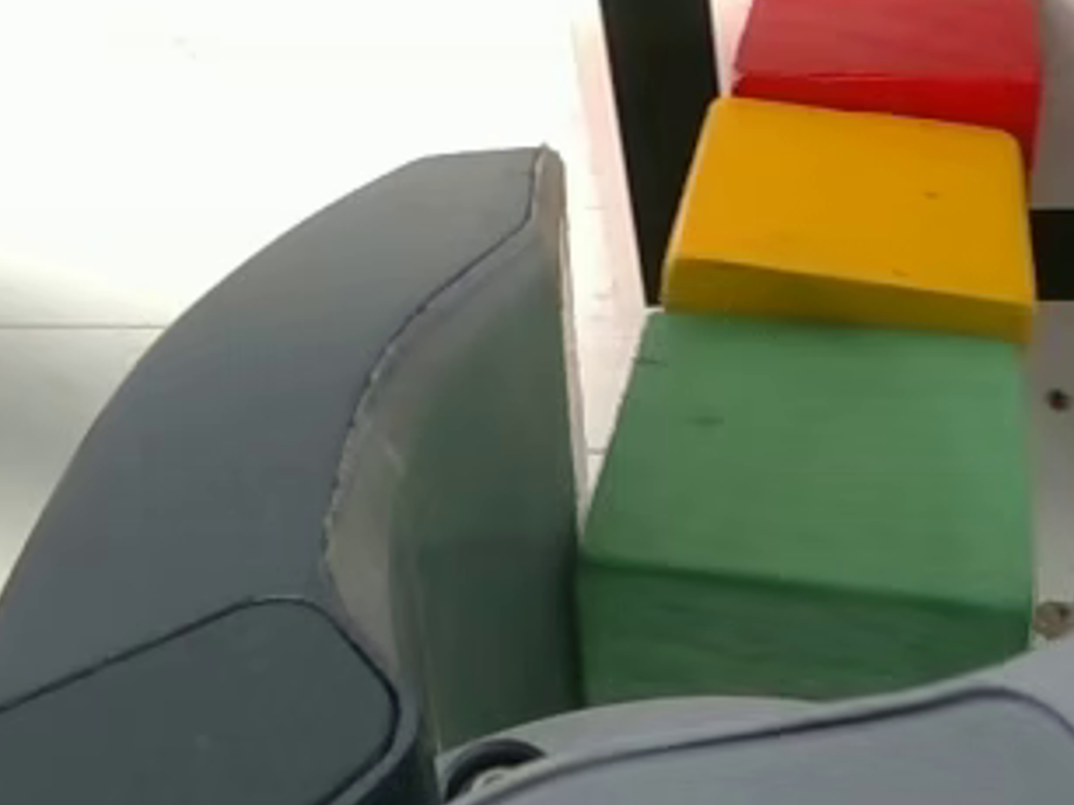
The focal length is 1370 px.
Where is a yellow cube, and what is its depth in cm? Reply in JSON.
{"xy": [872, 218], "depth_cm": 15.5}
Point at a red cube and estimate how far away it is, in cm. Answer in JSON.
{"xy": [848, 40], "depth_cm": 18.7}
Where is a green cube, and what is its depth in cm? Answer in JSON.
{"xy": [809, 523], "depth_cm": 12.4}
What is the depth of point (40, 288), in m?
0.285
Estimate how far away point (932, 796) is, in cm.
5.7
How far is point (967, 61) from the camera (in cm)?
17.7
